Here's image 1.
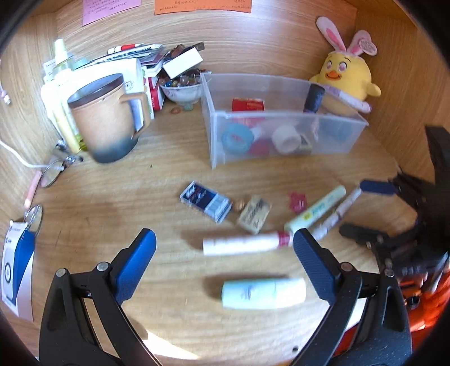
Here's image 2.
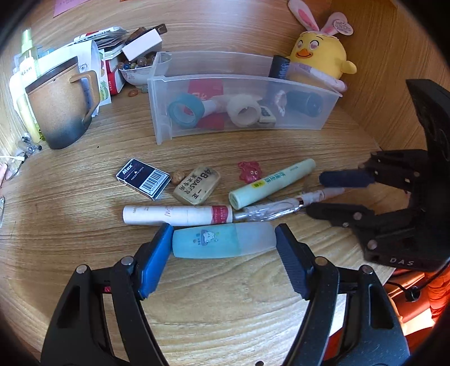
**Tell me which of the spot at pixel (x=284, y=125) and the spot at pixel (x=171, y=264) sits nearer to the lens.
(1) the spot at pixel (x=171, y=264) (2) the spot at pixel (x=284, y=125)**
(1) the spot at pixel (x=171, y=264)

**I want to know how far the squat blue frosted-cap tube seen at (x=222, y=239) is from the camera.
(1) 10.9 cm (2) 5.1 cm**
(1) 10.9 cm

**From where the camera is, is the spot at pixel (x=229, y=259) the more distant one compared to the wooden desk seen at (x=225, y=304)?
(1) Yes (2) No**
(1) Yes

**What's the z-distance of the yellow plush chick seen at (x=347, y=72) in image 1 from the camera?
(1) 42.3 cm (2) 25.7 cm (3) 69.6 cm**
(2) 25.7 cm

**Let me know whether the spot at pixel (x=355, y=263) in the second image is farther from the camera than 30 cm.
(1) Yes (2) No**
(2) No

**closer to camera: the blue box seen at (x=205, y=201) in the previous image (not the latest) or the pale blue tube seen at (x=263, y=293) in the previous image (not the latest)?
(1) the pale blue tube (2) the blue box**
(1) the pale blue tube

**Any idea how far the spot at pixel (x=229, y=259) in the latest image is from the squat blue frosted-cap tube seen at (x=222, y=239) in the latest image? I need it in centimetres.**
2.1 cm

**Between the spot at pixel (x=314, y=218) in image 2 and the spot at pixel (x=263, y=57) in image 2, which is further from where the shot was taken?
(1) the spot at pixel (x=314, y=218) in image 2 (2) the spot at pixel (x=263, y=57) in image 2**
(2) the spot at pixel (x=263, y=57) in image 2

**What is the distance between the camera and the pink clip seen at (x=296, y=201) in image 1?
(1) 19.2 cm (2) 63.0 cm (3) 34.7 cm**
(1) 19.2 cm

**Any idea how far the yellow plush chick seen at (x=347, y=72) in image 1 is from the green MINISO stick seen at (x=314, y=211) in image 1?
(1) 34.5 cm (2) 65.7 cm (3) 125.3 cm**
(1) 34.5 cm

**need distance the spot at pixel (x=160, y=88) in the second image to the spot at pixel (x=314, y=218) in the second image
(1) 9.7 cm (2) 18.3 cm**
(2) 18.3 cm

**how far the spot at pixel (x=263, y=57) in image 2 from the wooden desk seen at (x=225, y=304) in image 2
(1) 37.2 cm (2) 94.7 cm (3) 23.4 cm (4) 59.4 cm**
(1) 37.2 cm

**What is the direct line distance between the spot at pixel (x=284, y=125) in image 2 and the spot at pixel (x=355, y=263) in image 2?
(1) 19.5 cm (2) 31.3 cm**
(1) 19.5 cm

